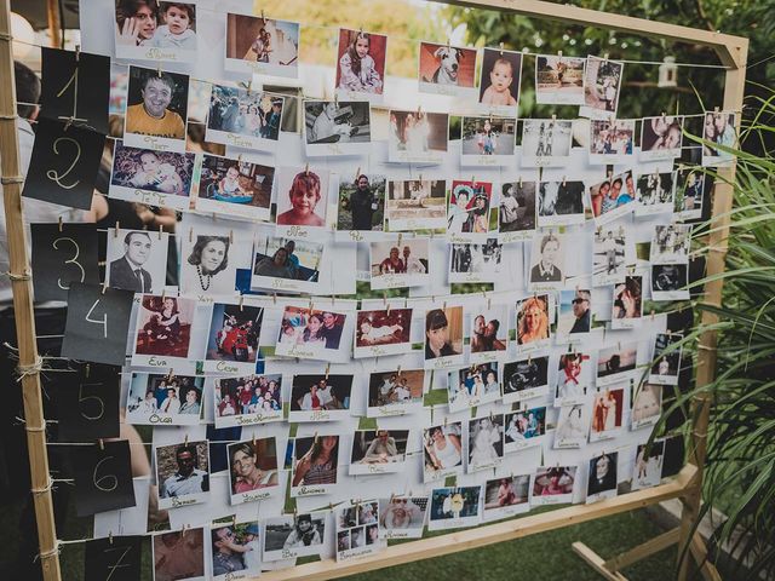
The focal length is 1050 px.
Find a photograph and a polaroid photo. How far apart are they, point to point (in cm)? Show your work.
Photograph: at (151, 177), depth ≈ 140.2 cm
Polaroid photo: at (156, 110), depth ≈ 139.2 cm
Offset across the image ≈ 8.8 cm
Depth offset = 140.2 − 139.2 = 1.0 cm
Distance = √(offset across the image² + depth offset²) = √(8.8² + 1.0²) = 8.9 cm
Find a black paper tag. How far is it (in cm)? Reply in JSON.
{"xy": [97, 323], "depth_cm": 137.7}
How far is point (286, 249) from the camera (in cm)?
150.2
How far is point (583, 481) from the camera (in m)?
1.84
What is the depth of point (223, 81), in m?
1.43
